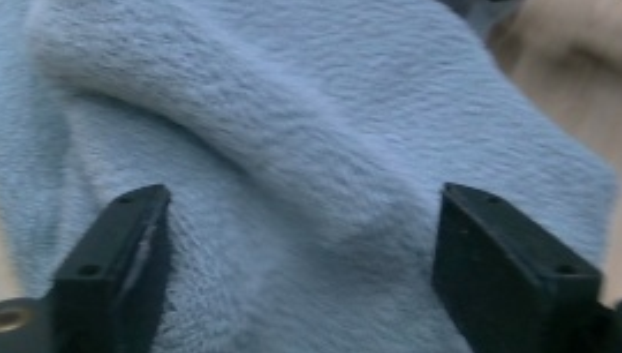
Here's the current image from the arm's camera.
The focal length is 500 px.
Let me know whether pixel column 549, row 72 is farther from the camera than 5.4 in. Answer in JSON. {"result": true}
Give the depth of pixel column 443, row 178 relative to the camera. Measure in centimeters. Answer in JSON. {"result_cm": 14.0}
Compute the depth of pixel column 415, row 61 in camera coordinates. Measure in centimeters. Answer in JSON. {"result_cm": 16.3}
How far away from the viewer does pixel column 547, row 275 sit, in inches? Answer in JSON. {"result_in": 2.8}
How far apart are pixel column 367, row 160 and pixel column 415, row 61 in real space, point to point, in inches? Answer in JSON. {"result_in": 2.7}
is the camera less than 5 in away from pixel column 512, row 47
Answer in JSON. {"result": false}
